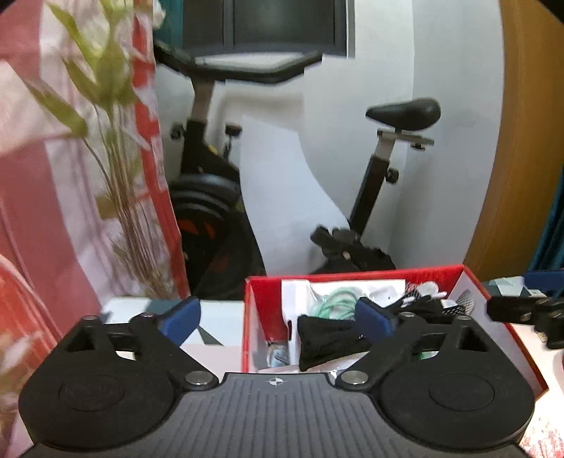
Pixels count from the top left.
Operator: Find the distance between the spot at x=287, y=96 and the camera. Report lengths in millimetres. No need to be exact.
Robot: Around 922 millimetres
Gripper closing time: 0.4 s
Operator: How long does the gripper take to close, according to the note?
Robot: 0.4 s
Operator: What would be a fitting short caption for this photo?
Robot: Gripper facing a box of mixed items
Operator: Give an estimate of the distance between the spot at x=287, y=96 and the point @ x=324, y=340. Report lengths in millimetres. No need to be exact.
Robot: Around 951 millimetres
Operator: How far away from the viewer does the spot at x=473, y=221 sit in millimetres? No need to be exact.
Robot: Around 617 millimetres
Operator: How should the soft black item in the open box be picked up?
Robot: Pinch a loose fold and lift gently
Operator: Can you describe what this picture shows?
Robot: A black gripper with blue tips is in front of an open red-edged box of mixed items, with an exercise bike against the wall behind and a leafy plant to the left.
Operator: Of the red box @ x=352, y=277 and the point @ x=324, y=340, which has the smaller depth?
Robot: The point @ x=324, y=340
